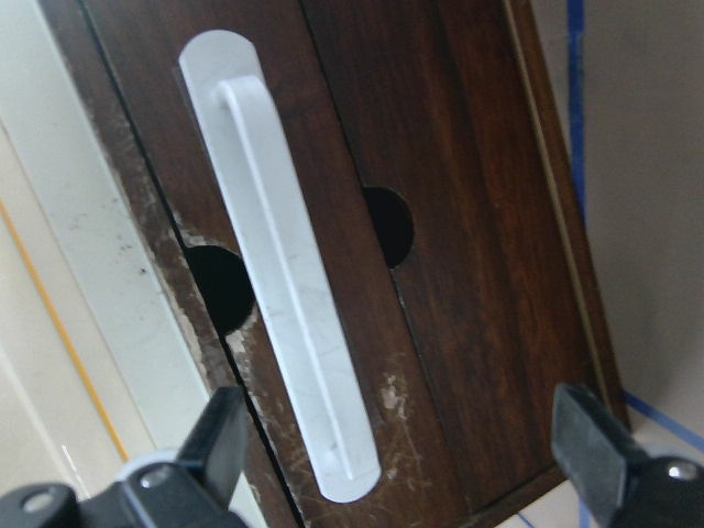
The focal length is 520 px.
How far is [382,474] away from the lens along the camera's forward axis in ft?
0.800

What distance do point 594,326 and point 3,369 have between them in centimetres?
27.7

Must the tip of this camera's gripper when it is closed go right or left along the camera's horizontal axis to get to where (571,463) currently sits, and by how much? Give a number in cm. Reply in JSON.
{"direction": "right", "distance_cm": 4.2}

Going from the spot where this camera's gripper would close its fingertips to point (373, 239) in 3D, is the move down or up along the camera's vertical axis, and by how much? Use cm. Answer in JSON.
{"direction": "up", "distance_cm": 4.9}

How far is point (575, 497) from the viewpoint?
1.265 feet

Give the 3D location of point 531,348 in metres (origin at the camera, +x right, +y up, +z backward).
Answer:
(0.089, -0.045, -0.268)

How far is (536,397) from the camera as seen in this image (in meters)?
0.273

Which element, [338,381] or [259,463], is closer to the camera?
[338,381]

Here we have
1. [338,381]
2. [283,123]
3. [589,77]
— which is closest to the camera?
[338,381]

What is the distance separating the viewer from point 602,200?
0.257m

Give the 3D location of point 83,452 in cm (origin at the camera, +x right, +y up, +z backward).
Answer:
(-11.2, -7.7, -20.7)

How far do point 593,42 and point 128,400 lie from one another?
252 millimetres

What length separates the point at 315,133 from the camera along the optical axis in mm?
219

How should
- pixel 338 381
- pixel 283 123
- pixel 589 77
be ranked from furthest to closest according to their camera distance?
pixel 589 77, pixel 283 123, pixel 338 381

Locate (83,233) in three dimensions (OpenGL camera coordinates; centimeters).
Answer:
(-10.8, 1.1, -20.0)

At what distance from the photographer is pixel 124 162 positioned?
197 mm

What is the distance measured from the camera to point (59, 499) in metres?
0.093

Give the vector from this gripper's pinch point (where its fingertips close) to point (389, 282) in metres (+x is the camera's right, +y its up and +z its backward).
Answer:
(0.002, 0.030, -0.078)

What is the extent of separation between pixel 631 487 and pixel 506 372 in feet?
0.565

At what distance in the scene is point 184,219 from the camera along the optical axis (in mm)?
205

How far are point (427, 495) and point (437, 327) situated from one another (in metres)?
0.084

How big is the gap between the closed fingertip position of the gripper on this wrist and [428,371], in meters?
0.093

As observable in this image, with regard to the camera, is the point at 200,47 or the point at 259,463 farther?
the point at 259,463

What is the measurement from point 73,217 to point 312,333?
4.07 inches

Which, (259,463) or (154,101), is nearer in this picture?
(154,101)

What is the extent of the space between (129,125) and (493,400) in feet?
0.688

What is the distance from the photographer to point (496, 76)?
246 mm
